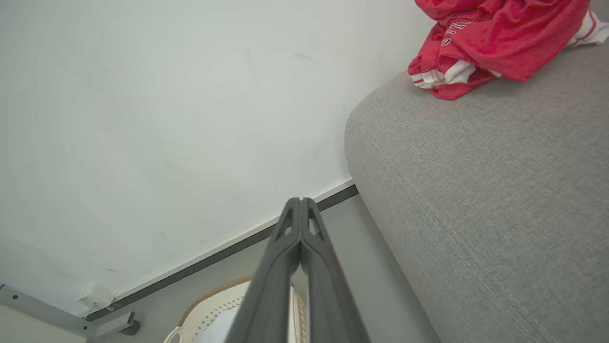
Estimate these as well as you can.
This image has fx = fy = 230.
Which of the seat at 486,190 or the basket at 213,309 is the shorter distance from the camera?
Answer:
seat
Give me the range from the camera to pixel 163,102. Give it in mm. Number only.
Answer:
526
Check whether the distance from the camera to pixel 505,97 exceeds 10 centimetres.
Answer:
Yes.
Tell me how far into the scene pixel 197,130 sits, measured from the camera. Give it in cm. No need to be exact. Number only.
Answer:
57
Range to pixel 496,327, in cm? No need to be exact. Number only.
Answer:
16
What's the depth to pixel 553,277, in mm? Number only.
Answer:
137
